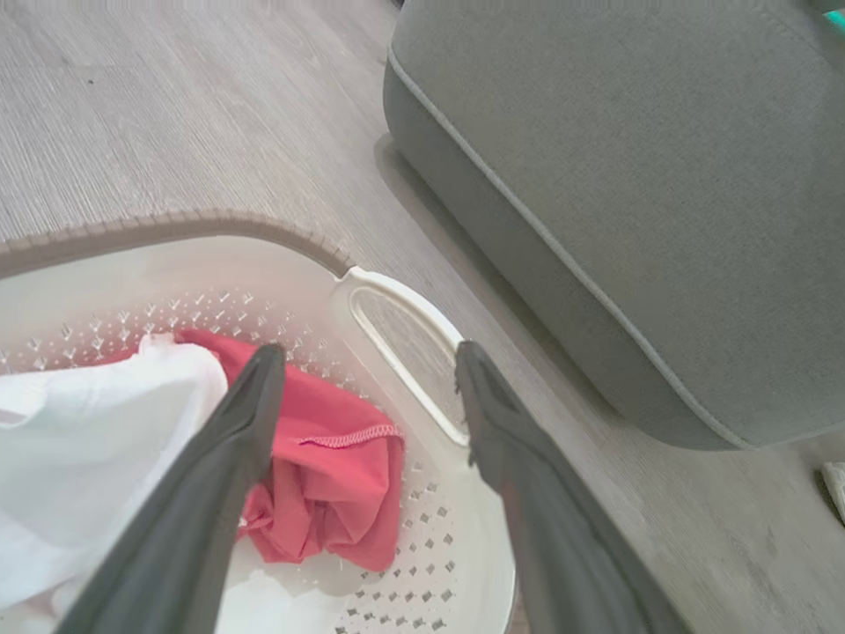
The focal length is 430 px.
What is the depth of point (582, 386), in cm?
50.9
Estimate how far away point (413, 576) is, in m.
0.232
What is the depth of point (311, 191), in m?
0.484
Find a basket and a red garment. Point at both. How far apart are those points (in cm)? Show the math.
Basket: pixel (254, 283), depth ≈ 23.6 cm
Red garment: pixel (325, 503), depth ≈ 24.3 cm
Gap across the image ≈ 13.1 cm
Depth gap = 24.3 − 23.6 = 0.7 cm
Distance = √(gap across the image² + depth gap²) = √(13.1² + 0.7²) = 13.1 cm
